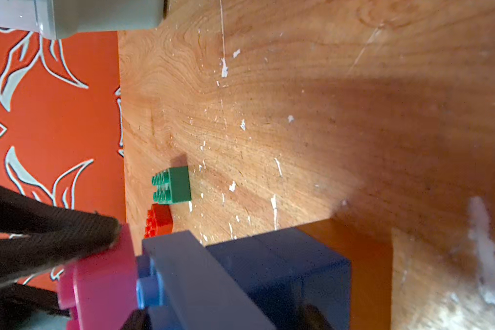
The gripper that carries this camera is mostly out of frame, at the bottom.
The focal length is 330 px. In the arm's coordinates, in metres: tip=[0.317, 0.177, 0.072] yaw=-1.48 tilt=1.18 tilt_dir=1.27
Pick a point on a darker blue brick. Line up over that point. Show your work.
Darker blue brick: pixel (282, 284)
Going straight down, the gripper lands at: (344, 291)
Gap right in the image: about 0.005 m, ignoring height (the point only appears left of the landing spot because of the viewpoint)
Gap up in the image: about 0.011 m
Image right, in the arm's axes = (cos(yaw), sin(yaw)) = (cos(-1.48), sin(-1.48)) = (0.091, -0.996)
Image up, in the arm's axes = (-sin(yaw), cos(yaw)) = (0.996, 0.091)
Move = gap right * image right + gap up * image up = 0.005 * (0.091, -0.996) + 0.011 * (0.996, 0.091) = (0.011, -0.004) m
New position = tip + move = (0.317, 0.177) + (0.011, -0.004) = (0.328, 0.173) m
Length of the move = sqrt(0.011^2 + (-0.004)^2) = 0.012 m
Lined up already (within 0.02 m)? 0.012 < 0.02, so yes
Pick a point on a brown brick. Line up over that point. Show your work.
Brown brick: pixel (365, 284)
Going straight down, the gripper lands at: (344, 291)
Gap right in the image: about 0.005 m
Gap up in the image: about 0.004 m
Image right, in the arm's axes = (cos(yaw), sin(yaw)) = (cos(-1.48), sin(-1.48)) = (0.091, -0.996)
Image up, in the arm's axes = (-sin(yaw), cos(yaw)) = (0.996, 0.091)
Move = gap right * image right + gap up * image up = 0.005 * (0.091, -0.996) + 0.004 * (0.996, 0.091) = (0.004, -0.005) m
New position = tip + move = (0.317, 0.177) + (0.004, -0.005) = (0.321, 0.172) m
Length of the move = sqrt(0.004^2 + (-0.005)^2) = 0.006 m
Lined up already (within 0.02 m)? 0.006 < 0.02, so yes
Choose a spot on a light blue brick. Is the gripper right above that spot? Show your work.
Light blue brick: pixel (212, 323)
Going straight down, the gripper lands at: (344, 291)
Gap right in the image: about 0.015 m, ignoring height (the point only appears left of the landing spot because of the viewpoint)
Gap up in the image: about 0.012 m, ignoring height (the point only appears below the landing spot because of the viewpoint)
Image right, in the arm's axes = (cos(yaw), sin(yaw)) = (cos(-1.48), sin(-1.48)) = (0.091, -0.996)
Image up, in the arm's axes = (-sin(yaw), cos(yaw)) = (0.996, 0.091)
Move = gap right * image right + gap up * image up = 0.015 * (0.091, -0.996) + 0.012 * (0.996, 0.091) = (0.013, -0.014) m
New position = tip + move = (0.317, 0.177) + (0.013, -0.014) = (0.330, 0.163) m
Length of the move = sqrt(0.013^2 + (-0.014)^2) = 0.019 m
Lined up (within 0.02 m)? 0.019 < 0.02, so yes
